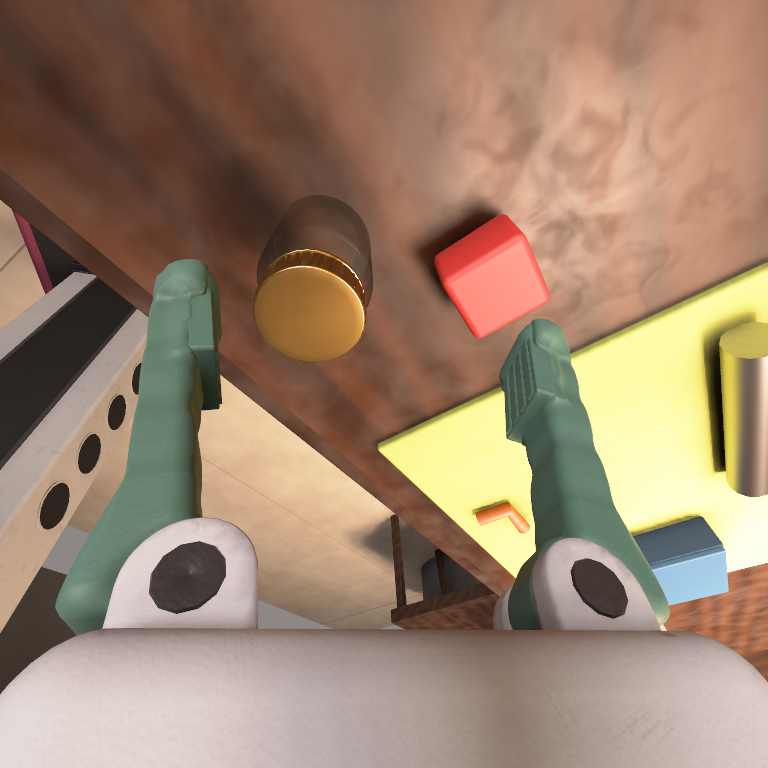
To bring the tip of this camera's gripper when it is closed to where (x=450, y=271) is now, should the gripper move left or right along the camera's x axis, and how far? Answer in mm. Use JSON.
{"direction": "right", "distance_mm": 42}

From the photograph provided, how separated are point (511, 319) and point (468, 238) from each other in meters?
0.057

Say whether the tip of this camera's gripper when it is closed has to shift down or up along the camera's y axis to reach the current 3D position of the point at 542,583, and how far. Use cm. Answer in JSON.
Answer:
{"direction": "down", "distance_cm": 5.4}

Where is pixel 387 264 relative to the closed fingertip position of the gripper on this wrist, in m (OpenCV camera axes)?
(0.006, -0.059, 0.118)

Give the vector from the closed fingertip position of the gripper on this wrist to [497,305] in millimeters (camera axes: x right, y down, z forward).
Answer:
(72, -28, 97)

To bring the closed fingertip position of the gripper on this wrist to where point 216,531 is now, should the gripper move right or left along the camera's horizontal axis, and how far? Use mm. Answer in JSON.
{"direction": "left", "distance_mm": 22}

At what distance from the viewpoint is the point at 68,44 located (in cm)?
17.5

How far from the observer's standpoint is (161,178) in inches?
8.35

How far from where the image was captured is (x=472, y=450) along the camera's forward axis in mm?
371

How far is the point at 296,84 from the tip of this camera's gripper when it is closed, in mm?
145

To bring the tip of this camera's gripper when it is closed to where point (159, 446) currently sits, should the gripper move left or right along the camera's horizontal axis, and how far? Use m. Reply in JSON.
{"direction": "left", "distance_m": 0.037}

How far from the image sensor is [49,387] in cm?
53.6

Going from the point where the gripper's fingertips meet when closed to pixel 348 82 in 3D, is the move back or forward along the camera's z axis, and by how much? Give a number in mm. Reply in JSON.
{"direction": "forward", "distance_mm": 55}

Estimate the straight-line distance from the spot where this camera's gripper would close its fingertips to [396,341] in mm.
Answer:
160

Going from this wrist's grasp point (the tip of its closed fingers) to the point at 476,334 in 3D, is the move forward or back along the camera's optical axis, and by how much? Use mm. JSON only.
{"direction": "forward", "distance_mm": 111}

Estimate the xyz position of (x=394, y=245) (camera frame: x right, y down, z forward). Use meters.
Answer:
(0.007, -0.089, 0.244)

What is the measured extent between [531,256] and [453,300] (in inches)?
1.92

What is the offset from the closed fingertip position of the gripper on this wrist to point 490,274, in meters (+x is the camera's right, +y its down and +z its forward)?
(0.064, -0.042, 0.084)

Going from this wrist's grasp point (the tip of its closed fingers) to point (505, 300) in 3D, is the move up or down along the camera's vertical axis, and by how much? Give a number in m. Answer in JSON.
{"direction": "up", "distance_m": 0.030}
